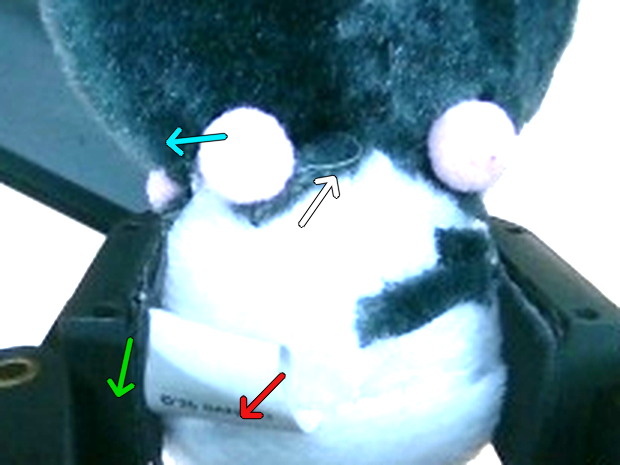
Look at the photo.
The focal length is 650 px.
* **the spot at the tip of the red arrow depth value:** 7 cm.
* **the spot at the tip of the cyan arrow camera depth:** 8 cm.
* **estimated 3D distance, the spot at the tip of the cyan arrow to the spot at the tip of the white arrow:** 2 cm.
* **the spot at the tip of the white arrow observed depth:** 7 cm.
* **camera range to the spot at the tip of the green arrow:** 8 cm.
